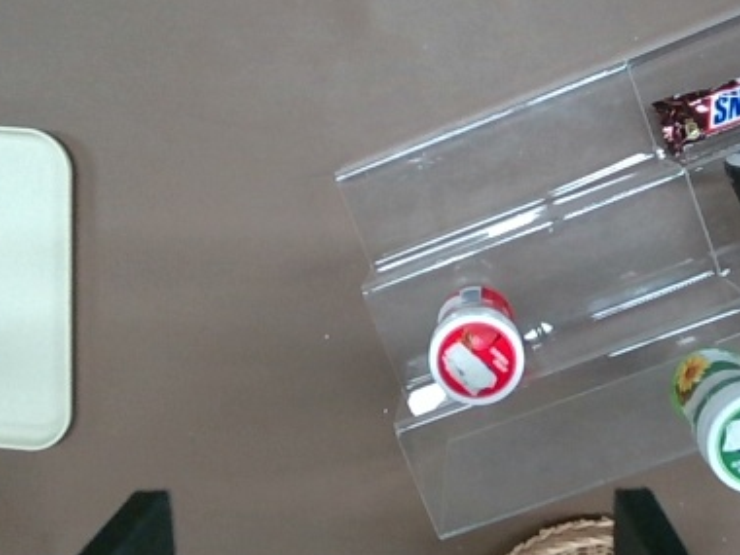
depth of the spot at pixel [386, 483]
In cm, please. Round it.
~63 cm
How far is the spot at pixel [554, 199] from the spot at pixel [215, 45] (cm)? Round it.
~27 cm
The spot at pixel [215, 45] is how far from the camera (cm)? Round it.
~58 cm
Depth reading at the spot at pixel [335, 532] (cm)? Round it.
~64 cm
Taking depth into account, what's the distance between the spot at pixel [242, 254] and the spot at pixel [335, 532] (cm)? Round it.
~24 cm
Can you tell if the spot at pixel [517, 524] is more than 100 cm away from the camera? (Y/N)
N
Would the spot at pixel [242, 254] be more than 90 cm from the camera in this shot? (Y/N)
N
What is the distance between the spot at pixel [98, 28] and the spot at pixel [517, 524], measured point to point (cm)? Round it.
~50 cm
